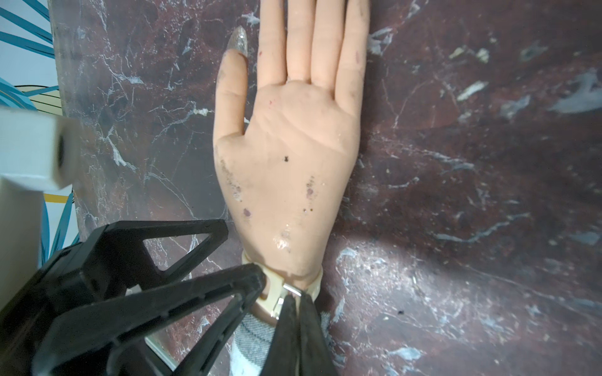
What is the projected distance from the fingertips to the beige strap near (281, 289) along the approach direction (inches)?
~0.6 in
